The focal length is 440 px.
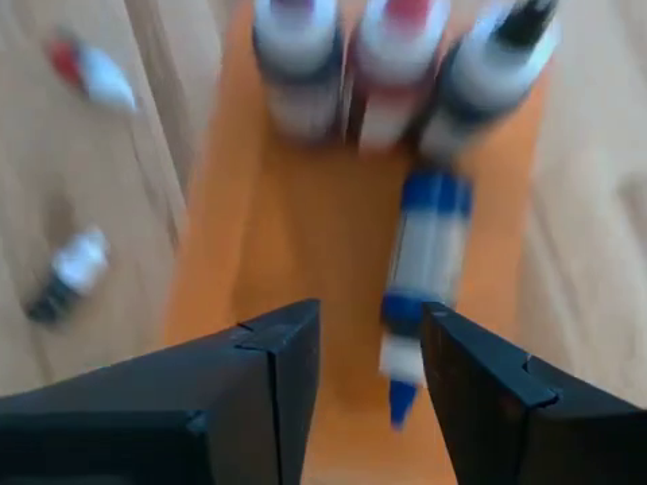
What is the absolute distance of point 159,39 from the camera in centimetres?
24.0

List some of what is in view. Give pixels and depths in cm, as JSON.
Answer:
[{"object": "orange tray", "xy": [299, 243], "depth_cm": 22.8}, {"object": "blue-banded bottle", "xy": [421, 290], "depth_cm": 19.0}]

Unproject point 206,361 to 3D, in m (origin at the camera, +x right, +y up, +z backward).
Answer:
(-0.016, -0.016, -0.059)

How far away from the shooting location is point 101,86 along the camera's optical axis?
22.2 centimetres

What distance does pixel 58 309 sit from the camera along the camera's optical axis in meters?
0.210

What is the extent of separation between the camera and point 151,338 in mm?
223

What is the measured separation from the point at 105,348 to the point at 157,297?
0.117 ft

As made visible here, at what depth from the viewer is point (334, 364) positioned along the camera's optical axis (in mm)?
221

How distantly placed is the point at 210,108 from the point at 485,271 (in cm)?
17.0

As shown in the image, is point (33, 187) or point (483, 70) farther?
point (33, 187)

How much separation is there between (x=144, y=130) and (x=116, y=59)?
0.043 metres

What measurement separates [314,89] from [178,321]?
0.441 ft

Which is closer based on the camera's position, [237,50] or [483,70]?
[483,70]

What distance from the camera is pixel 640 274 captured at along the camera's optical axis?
0.226 metres

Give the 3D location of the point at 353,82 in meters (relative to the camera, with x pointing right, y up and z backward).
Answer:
(0.012, 0.061, -0.165)

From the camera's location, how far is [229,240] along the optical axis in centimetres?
22.9

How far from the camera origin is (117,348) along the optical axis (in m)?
0.223

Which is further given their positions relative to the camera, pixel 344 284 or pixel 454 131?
pixel 344 284
